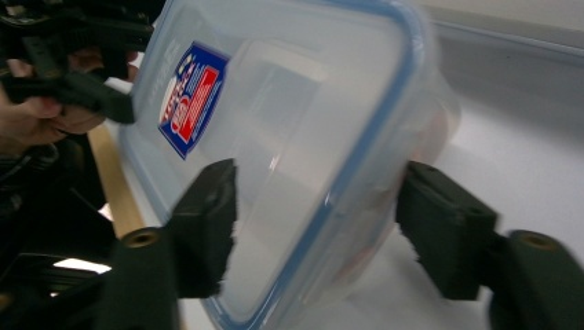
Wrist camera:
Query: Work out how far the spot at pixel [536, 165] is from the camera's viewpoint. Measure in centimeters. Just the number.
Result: 12.9
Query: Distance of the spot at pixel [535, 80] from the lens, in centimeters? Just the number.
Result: 14.3
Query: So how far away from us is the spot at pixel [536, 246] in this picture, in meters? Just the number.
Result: 0.064
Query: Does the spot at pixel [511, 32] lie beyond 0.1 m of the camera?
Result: yes
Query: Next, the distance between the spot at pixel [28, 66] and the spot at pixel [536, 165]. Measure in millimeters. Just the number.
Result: 286
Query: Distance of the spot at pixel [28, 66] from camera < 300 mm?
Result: yes
